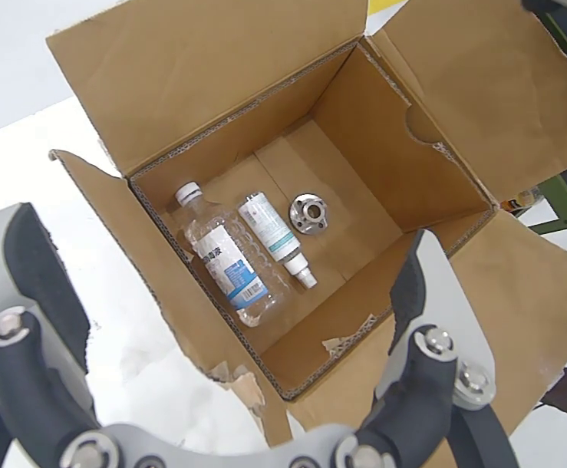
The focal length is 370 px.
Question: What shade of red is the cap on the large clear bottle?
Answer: It isn't red; the cap is white.

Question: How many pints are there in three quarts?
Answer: There are six pints in three quarts.

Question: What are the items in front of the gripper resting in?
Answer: They are lying at the bottom of an open cardboard box.

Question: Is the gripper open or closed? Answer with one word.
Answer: Open

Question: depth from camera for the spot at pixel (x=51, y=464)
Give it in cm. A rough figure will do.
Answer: about 6 cm

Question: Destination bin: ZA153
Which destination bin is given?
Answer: The destination bin is ZA153.

